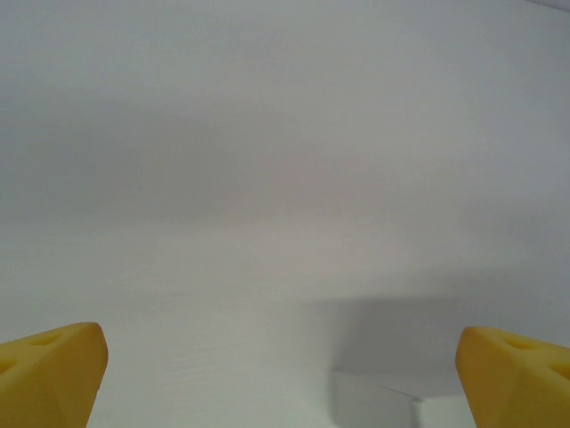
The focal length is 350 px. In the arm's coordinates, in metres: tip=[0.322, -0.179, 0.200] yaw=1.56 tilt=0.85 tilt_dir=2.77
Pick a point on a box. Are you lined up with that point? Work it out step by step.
Box: at (378, 406)
Going straight down, the gripper lands at: (193, 334)
Offset right in the image ≈ 0.114 m
Offset up in the image ≈ -0.044 m
Image right, in the arm's axes = (cos(yaw), sin(yaw)) = (cos(1.56), sin(1.56)) = (0.011, 1.000)
Image up, in the arm's axes = (-sin(yaw), cos(yaw)) = (-1.000, 0.011)
Move = offset right × image right + offset up × image up = 0.114 × (0.011, 1.000) + (-0.044) × (-1.000, 0.011) = (0.045, 0.114) m
New position = tip + move = (0.322, -0.179) + (0.045, 0.114) = (0.367, -0.065) m
Length of the move = √(0.045² + 0.114²) = 0.123 m
Lined up (within 0.02 m)? 0.123 ≥ 0.02, so no
